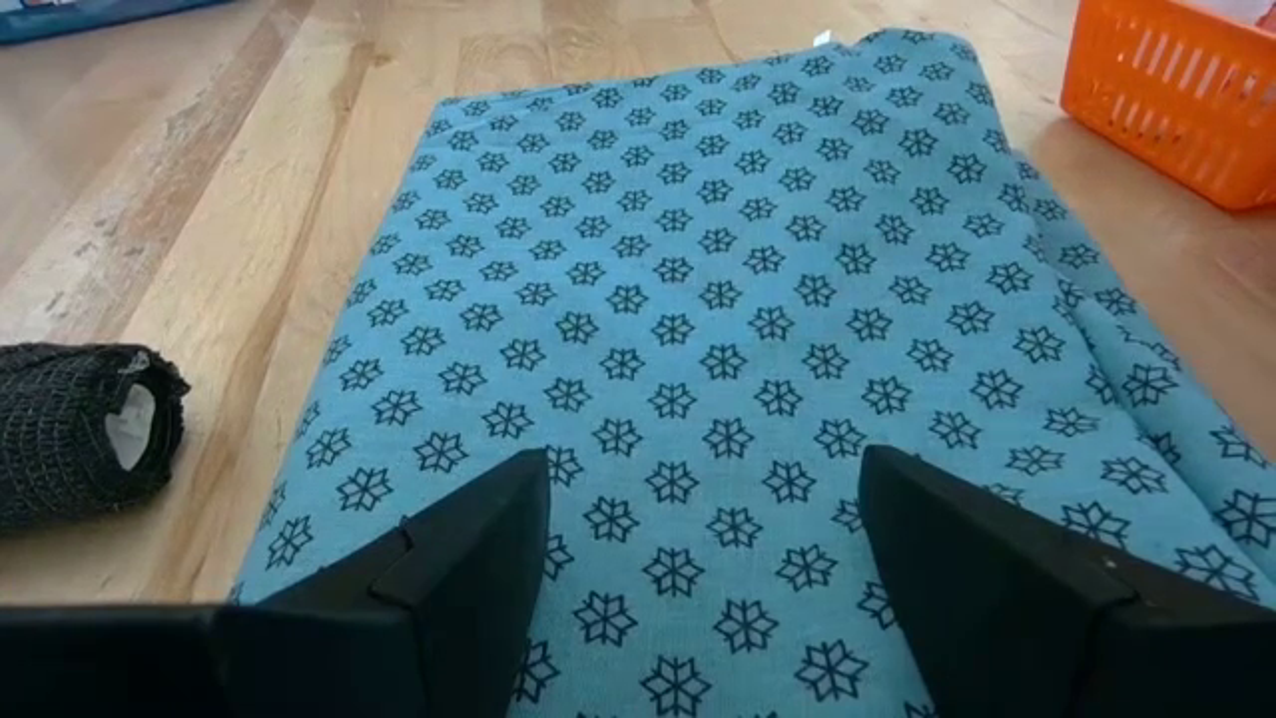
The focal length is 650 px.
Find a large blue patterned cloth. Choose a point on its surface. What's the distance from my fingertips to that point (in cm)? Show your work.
Where the fingertips would meet: at (706, 475), depth ≈ 10.9 cm
Large blue patterned cloth: at (728, 272), depth ≈ 14.5 cm
Forward = object depth - fingertip depth = 14.5 - 10.9 = 3.6 cm
Right of the fingertips ≈ 0.9 cm
Down from the fingertips ≈ -3.9 cm
Total distance = √(forward² + right² + down²) = √(3.6² + 0.9² + (-3.9)²) = 5.4 cm
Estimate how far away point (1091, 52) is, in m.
0.248
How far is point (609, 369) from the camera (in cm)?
13.0
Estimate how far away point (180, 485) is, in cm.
14.7
